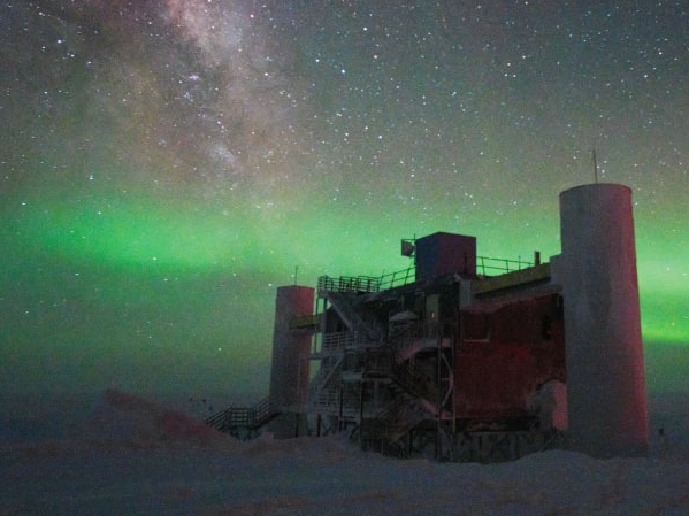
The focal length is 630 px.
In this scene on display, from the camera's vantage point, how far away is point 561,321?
3834cm

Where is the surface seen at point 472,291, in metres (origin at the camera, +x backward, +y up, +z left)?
(-35.49, -1.99, -7.36)

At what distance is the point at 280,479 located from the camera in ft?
60.1

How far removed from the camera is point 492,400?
3617 cm

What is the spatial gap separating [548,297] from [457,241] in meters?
7.37

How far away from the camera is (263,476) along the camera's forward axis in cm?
1926

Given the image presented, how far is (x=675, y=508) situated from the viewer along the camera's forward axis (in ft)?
41.7

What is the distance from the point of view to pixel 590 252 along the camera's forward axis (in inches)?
1054

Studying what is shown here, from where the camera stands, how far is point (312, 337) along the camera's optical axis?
5674 centimetres

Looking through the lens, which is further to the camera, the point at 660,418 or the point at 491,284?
the point at 660,418

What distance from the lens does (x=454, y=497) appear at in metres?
14.5

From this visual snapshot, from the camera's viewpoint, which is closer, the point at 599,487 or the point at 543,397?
the point at 599,487

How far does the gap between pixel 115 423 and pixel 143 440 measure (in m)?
2.70

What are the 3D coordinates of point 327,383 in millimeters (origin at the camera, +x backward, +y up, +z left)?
(-43792, -8340, 830)

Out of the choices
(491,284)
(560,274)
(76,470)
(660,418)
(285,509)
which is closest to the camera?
(285,509)

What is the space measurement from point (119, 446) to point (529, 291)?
19.4 metres

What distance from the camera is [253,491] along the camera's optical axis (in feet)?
51.6

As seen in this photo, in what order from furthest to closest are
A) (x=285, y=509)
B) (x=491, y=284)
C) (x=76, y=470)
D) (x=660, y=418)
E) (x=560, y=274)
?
(x=660, y=418) > (x=491, y=284) > (x=560, y=274) > (x=76, y=470) > (x=285, y=509)

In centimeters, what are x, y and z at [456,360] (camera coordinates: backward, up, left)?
(-3572, -583, -643)

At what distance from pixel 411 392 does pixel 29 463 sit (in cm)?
1972

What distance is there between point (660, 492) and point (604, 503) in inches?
78.7

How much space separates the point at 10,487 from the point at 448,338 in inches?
926

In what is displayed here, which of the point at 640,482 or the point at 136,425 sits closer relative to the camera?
the point at 640,482
